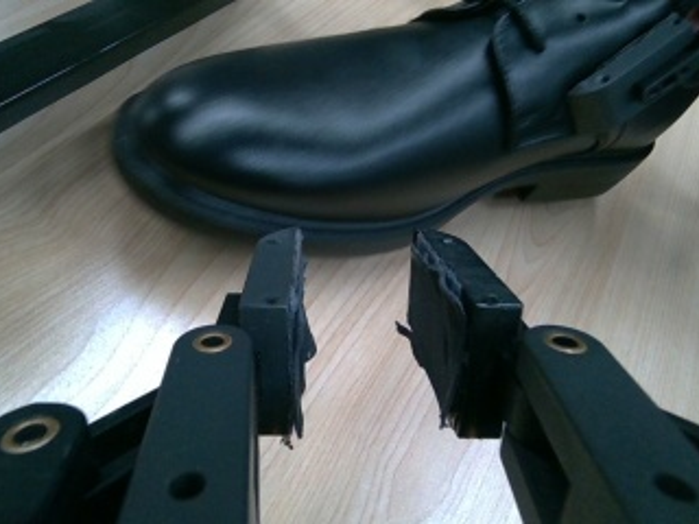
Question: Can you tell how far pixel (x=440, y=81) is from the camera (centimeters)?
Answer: That's 18.8 centimeters.

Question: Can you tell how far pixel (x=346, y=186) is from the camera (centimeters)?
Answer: That's 18.2 centimeters.

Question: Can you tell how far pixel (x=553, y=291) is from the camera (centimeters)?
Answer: That's 25.9 centimeters.

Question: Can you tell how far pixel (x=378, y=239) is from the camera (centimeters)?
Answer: That's 21.3 centimeters.

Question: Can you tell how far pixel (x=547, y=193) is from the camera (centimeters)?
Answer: That's 27.7 centimeters.

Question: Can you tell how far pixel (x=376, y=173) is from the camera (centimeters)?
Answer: That's 18.4 centimeters.

